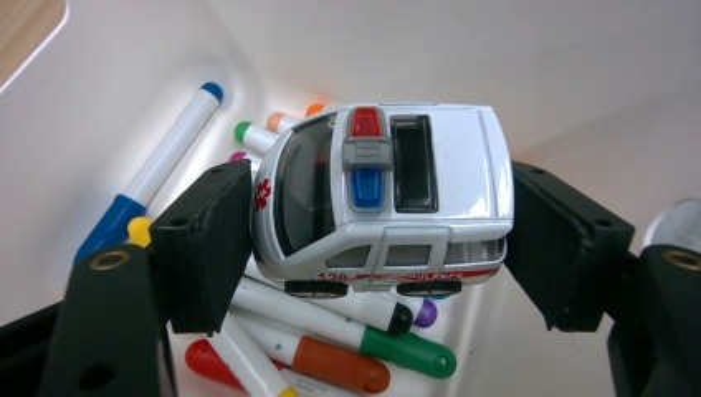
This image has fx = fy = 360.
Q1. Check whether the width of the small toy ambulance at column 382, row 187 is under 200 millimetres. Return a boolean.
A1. true

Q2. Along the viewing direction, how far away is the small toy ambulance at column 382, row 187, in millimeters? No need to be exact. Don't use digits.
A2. eighty-two millimetres

